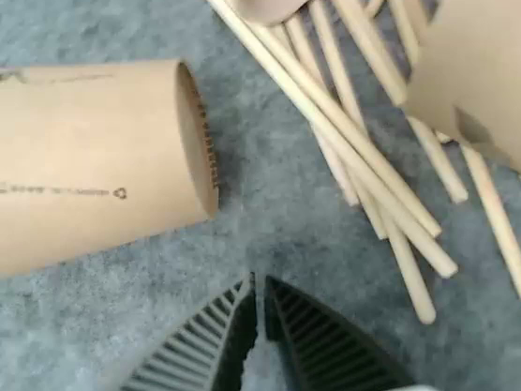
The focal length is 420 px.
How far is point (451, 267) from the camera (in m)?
0.127
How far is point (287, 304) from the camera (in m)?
0.114
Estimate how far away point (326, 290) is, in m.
0.147
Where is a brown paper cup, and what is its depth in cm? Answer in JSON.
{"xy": [107, 159], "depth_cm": 11.4}
